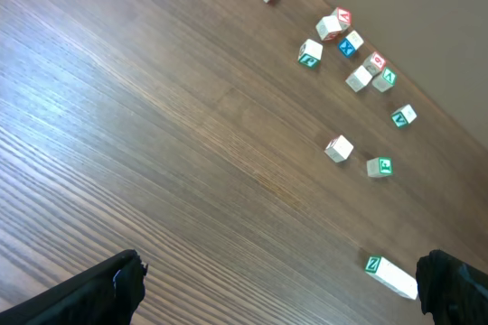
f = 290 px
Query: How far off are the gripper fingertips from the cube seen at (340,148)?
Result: ~400 millimeters
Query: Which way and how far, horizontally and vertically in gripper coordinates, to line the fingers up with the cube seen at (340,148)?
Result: 88 millimeters right; 117 millimeters down
